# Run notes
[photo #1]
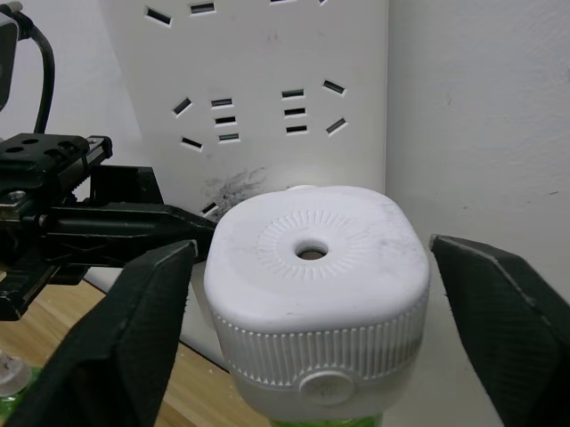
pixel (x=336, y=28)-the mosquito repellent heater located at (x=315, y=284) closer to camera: the mosquito repellent heater located at (x=315, y=284)
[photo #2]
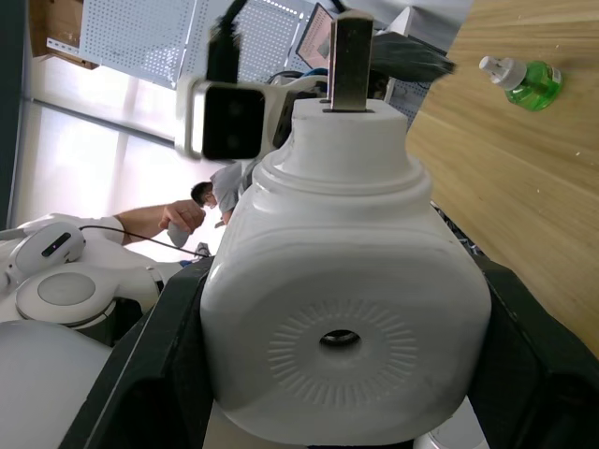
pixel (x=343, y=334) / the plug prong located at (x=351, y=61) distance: 2.2 inches
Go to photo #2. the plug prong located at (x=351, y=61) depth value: 2.8 inches
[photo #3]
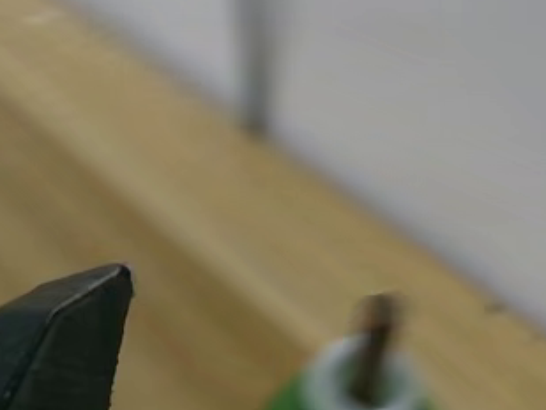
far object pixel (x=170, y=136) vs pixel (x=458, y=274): pixel (x=170, y=136)
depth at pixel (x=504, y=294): 9.6 inches
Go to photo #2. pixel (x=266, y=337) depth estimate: 2.8 inches
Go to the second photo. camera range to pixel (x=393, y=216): 2.7 inches
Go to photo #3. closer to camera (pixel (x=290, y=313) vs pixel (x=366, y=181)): pixel (x=290, y=313)
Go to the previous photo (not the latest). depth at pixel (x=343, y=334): 3.0 inches
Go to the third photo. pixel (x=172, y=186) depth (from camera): 11.0 inches
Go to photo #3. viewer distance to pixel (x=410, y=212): 11.1 inches
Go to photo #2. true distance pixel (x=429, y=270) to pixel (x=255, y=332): 1.3 inches
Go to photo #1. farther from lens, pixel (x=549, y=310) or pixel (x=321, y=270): pixel (x=321, y=270)
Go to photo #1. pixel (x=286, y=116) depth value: 5.0 inches
